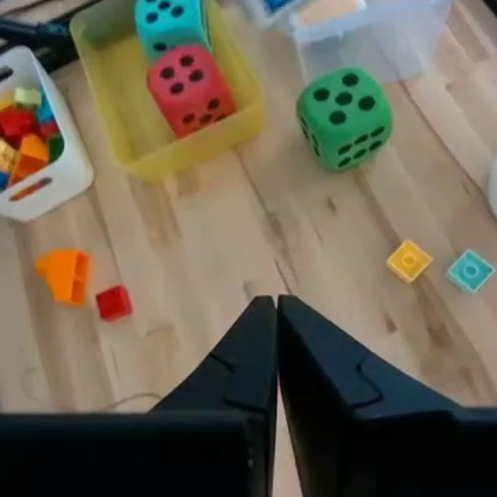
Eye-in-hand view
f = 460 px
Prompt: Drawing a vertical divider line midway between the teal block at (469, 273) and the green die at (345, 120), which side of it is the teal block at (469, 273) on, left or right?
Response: right

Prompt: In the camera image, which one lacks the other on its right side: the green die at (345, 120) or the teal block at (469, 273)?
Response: the teal block

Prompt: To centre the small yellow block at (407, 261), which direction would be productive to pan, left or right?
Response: right

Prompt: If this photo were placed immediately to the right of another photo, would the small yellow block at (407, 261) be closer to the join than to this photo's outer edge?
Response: no

